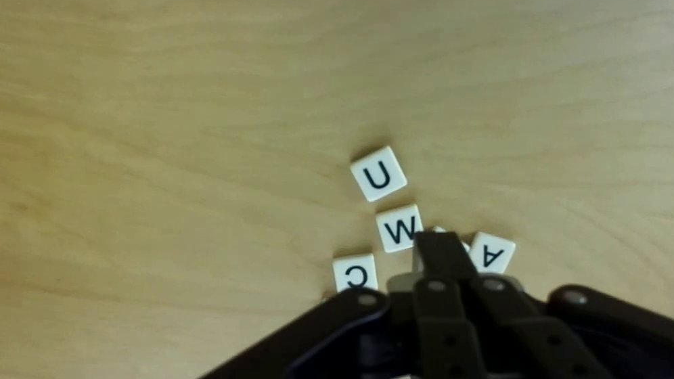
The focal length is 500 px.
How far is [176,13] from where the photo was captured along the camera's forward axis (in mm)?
189

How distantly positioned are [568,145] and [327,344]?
0.15 metres

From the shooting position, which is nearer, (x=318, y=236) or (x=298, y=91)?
(x=298, y=91)

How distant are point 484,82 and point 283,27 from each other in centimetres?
8.1

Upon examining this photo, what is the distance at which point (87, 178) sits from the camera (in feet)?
0.69

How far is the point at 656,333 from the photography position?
103mm

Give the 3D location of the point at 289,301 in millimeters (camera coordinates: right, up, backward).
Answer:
(-22, -52, -231)

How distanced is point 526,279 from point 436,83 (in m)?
0.10

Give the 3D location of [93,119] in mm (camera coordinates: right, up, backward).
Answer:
(-97, 28, -202)

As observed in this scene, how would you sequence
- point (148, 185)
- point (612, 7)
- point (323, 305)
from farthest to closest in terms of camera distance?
point (148, 185)
point (612, 7)
point (323, 305)

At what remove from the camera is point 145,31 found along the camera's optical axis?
191mm

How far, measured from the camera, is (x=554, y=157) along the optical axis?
8.17 inches

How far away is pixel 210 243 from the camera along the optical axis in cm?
22.1

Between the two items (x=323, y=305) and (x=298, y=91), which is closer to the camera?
(x=323, y=305)

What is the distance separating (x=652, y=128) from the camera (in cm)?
20.3

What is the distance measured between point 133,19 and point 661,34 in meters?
0.20

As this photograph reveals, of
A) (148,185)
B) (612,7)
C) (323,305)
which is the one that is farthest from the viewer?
(148,185)

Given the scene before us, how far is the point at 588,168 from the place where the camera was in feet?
0.69

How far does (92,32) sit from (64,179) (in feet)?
0.20

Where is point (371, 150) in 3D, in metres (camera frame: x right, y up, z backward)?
(0.015, 0.016, -0.206)

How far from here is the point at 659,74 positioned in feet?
0.64

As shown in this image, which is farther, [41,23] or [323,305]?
[41,23]

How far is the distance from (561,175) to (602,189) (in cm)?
2.0
